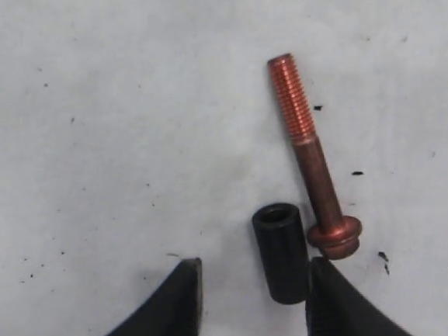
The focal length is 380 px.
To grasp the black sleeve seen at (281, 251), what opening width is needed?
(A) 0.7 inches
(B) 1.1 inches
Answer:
(A) 0.7 inches
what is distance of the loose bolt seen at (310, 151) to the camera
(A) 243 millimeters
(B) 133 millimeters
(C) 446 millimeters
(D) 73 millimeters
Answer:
(B) 133 millimeters
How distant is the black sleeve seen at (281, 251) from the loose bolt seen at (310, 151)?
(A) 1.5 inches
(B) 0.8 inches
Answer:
(A) 1.5 inches
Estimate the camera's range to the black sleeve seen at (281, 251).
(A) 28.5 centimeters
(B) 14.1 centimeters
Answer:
(B) 14.1 centimeters
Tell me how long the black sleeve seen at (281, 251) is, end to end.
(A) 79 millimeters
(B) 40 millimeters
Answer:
(B) 40 millimeters
